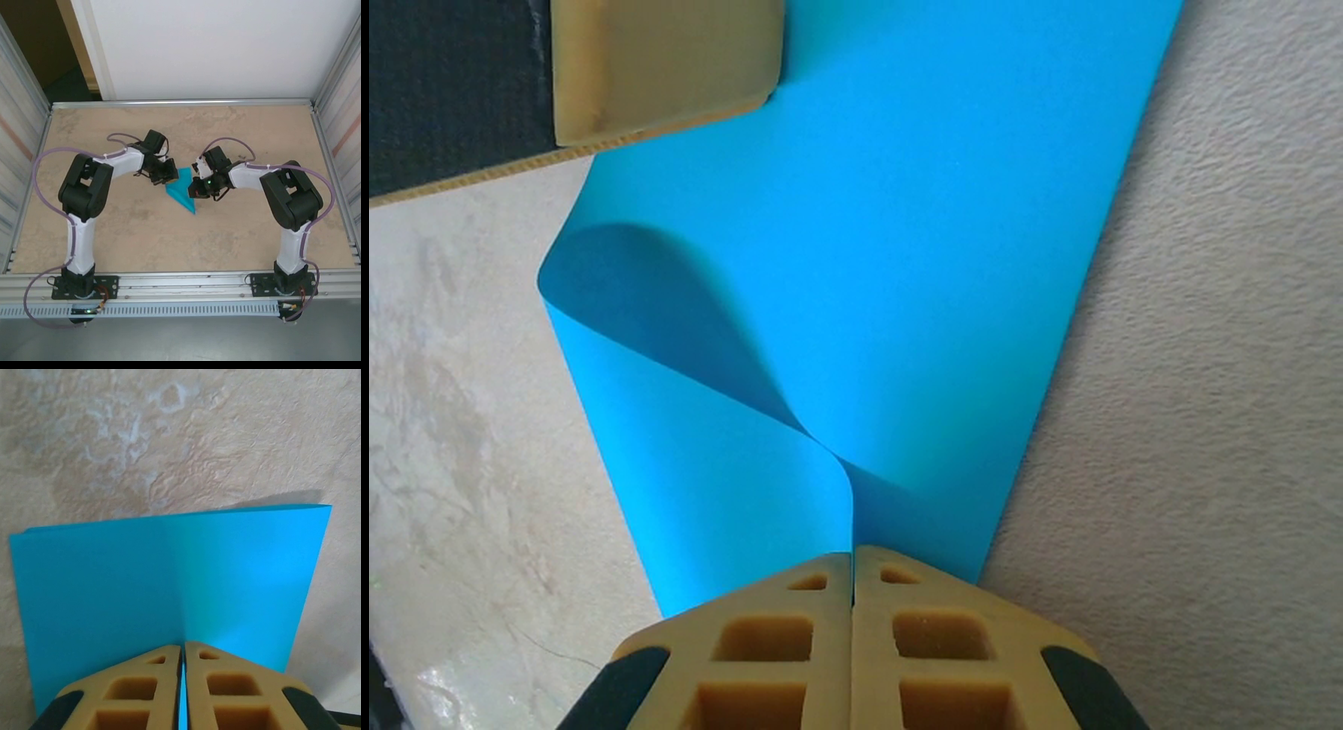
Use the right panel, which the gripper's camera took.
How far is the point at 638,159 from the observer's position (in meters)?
0.11

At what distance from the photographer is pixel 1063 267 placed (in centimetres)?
7.0

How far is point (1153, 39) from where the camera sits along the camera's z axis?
0.199 ft

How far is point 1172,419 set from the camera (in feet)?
0.22

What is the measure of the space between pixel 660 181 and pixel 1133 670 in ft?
0.35

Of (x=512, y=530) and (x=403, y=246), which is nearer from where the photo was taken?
(x=512, y=530)

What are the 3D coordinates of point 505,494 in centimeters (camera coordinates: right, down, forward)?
(-10.8, 4.2, 18.5)

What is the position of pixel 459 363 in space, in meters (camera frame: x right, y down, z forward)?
(-0.127, 0.000, 0.192)

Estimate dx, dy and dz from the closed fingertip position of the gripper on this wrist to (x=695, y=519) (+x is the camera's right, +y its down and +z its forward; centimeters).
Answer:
(-3.1, -0.3, 2.2)

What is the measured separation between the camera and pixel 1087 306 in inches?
2.78

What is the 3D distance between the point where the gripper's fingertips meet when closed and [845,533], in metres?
0.007

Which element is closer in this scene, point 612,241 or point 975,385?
point 975,385

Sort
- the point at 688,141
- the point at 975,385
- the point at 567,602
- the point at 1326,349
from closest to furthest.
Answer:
the point at 1326,349, the point at 975,385, the point at 688,141, the point at 567,602

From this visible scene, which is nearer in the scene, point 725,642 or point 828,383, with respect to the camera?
point 725,642

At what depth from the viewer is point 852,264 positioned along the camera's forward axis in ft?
0.29

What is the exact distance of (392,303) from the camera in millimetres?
223

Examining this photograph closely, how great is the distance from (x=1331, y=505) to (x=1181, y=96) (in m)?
0.04

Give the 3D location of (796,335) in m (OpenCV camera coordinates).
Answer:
(-0.009, -0.004, 0.096)

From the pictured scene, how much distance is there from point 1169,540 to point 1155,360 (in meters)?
0.02

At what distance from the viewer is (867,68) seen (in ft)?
0.26

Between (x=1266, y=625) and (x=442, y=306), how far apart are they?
0.739 feet

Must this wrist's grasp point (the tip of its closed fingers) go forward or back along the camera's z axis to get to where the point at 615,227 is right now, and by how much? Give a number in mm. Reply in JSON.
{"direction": "forward", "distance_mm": 24}

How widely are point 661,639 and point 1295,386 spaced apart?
71mm

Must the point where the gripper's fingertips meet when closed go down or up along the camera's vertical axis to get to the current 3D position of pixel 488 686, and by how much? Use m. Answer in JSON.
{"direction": "down", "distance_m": 0.088}

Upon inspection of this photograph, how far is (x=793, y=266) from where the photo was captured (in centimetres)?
9.4

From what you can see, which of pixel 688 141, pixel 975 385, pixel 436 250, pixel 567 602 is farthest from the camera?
pixel 436 250
